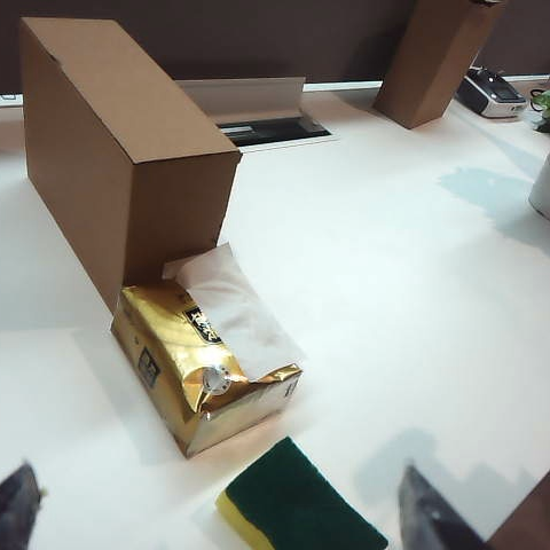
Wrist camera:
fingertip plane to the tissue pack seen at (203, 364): 23.9 centimeters
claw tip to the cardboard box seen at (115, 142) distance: 32.1 centimeters
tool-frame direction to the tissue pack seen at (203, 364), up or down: Down
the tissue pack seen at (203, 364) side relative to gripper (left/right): Left
